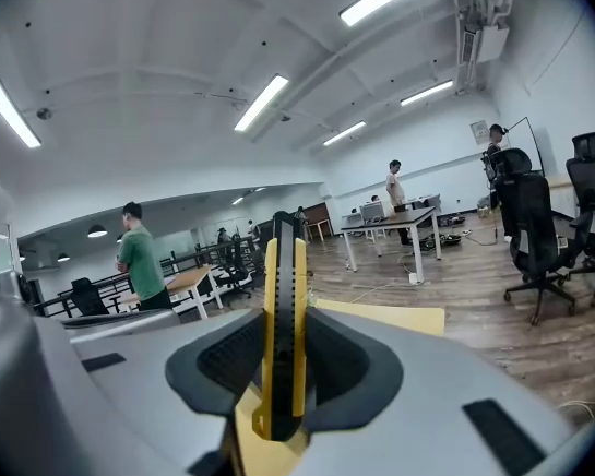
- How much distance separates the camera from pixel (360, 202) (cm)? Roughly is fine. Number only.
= 527
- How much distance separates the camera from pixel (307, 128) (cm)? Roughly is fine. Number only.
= 391
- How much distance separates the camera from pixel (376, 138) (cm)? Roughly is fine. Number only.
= 426
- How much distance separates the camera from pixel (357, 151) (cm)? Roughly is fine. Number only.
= 477
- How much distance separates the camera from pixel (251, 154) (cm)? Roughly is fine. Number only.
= 375
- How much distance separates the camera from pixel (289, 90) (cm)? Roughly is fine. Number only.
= 239
